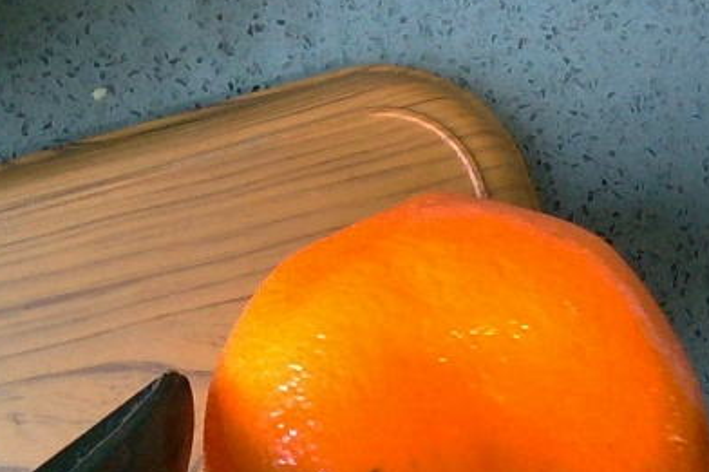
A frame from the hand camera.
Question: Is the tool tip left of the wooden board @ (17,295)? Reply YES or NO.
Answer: NO

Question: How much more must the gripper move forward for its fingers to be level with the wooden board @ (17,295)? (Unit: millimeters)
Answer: Around 44 mm forward.

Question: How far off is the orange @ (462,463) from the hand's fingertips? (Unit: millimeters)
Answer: Distance is 21 mm.

